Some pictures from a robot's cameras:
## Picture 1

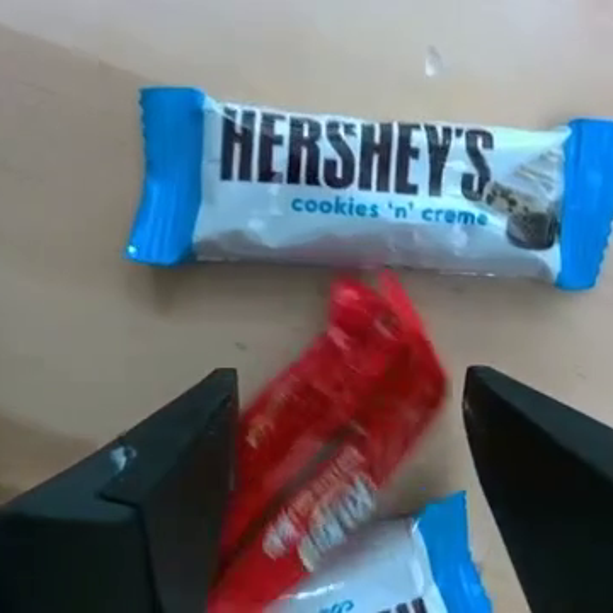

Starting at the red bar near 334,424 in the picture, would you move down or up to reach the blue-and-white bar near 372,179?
Up.
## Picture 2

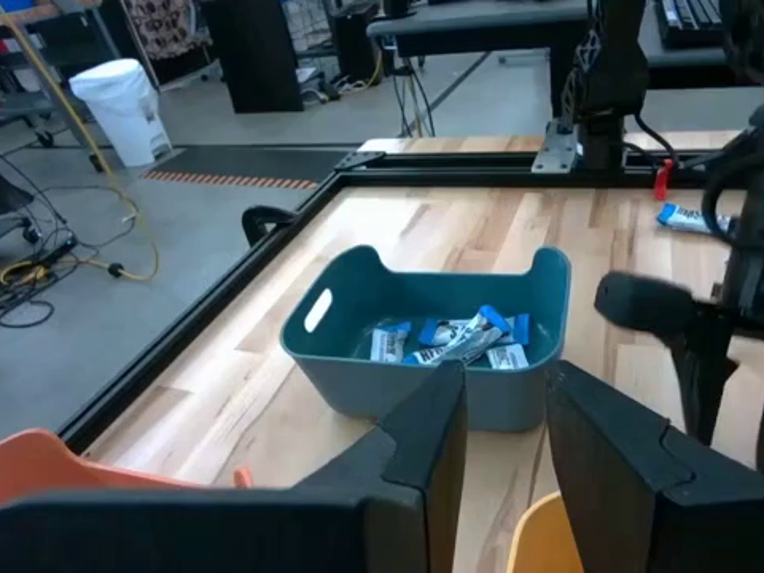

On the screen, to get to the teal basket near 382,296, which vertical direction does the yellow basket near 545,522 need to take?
Up.
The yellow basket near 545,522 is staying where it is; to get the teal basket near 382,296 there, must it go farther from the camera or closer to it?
Closer.
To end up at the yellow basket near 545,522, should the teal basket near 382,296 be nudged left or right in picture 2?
Right.
